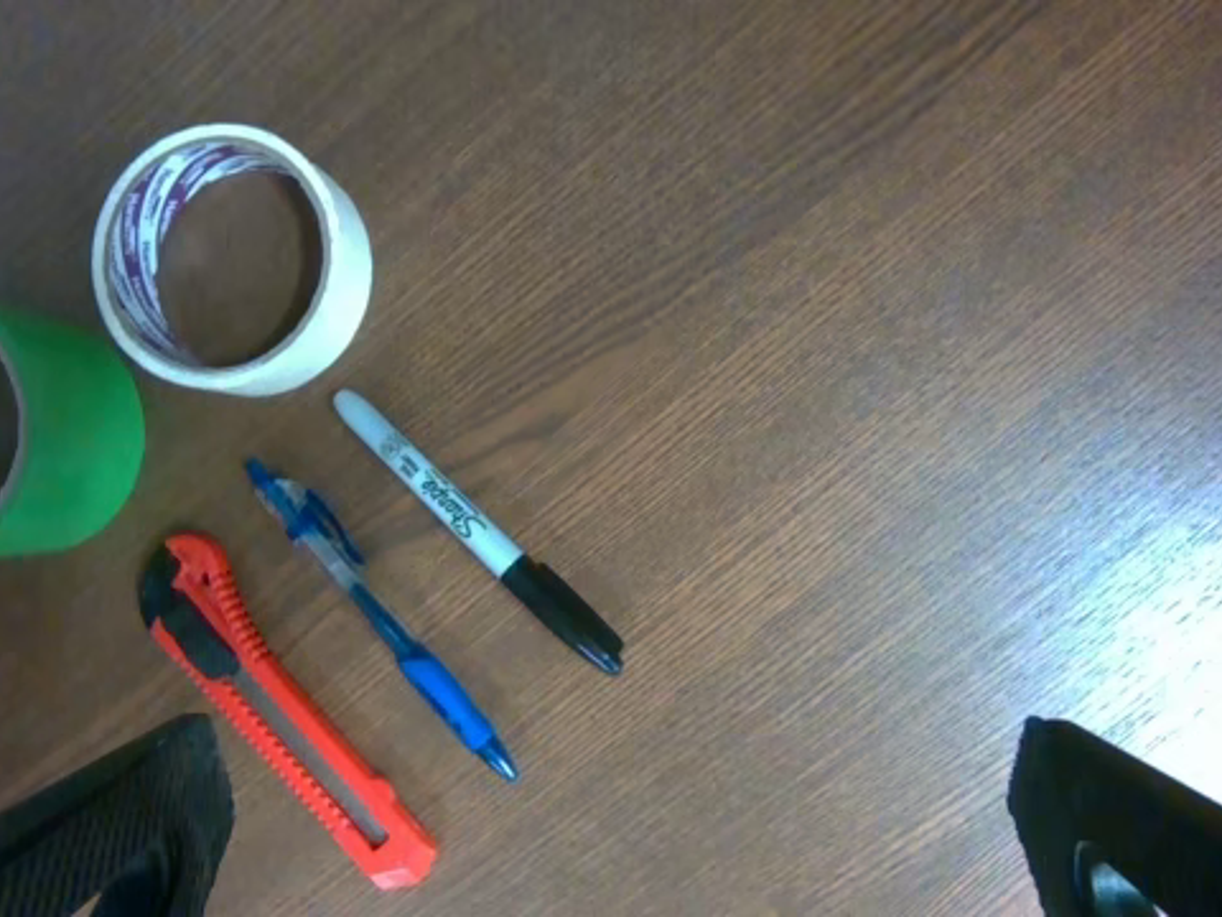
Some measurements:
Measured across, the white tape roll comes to 94 millimetres.
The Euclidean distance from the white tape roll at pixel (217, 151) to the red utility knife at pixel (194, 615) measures 163 millimetres.
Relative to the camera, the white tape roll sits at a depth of 287 millimetres.
